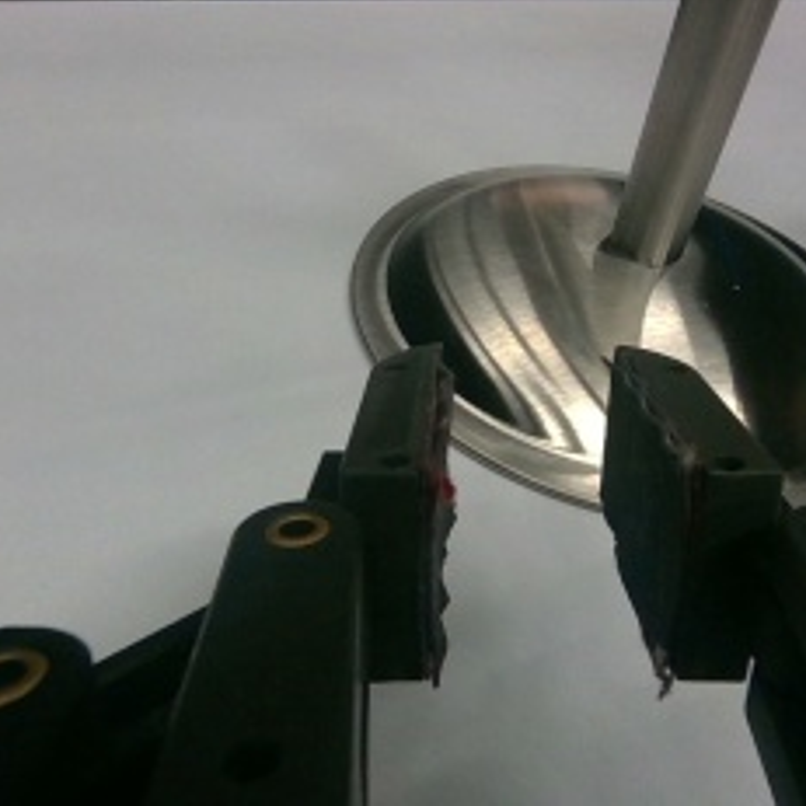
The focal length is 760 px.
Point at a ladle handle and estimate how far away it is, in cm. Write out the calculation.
Pixel: (699, 64)
Edge pixels: (653, 96), (732, 122)
Apparent size = √((732 - 653)² + (122 - 96)²) = 83 px
Physical size ≈ 1.8 cm
Distance from the camera = focal length × physical size / apparent size = 760 × 1.8 / 83 = 16.5 cm
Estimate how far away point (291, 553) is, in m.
0.069
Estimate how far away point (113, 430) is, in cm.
15.5
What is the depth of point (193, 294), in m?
0.190
